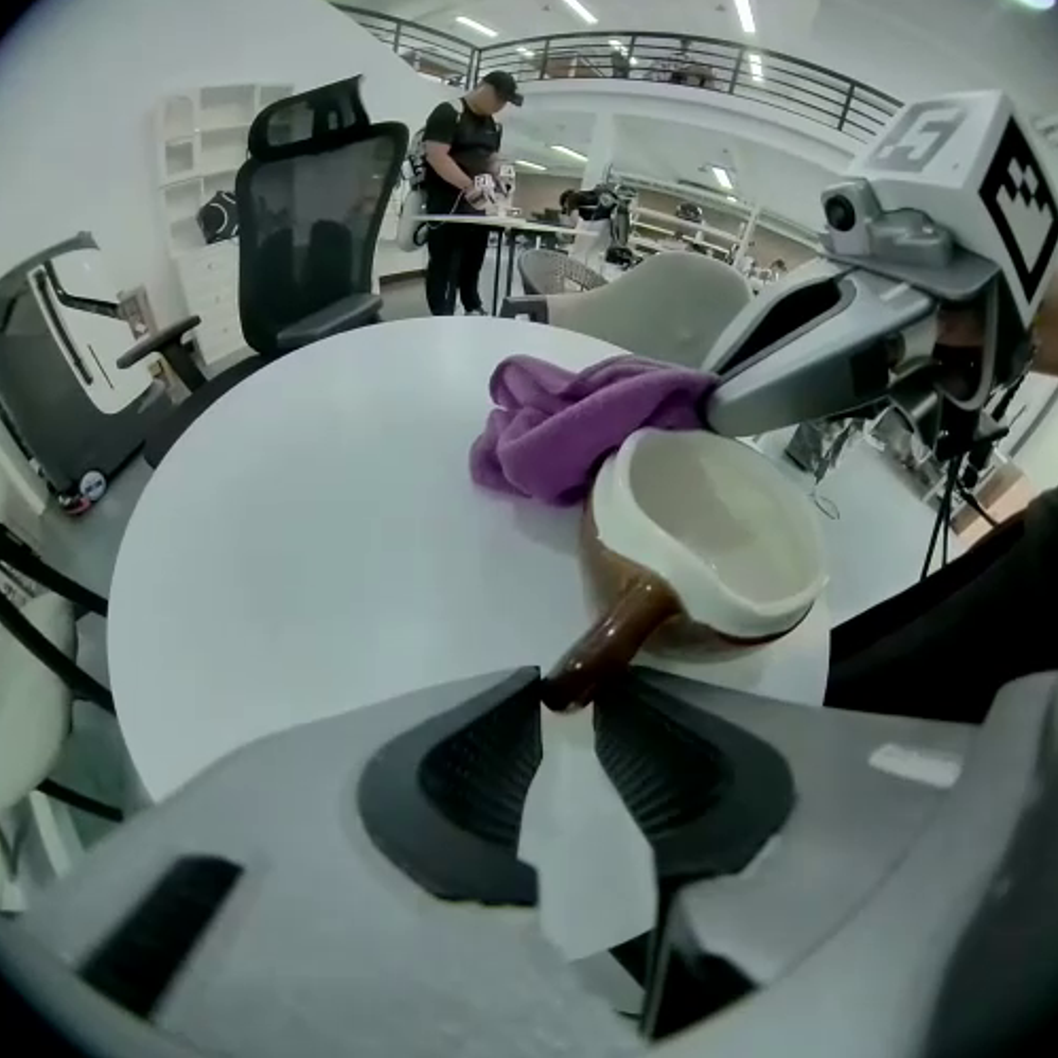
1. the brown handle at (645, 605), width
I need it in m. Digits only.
0.016
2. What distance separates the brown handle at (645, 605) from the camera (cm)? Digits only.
9.7
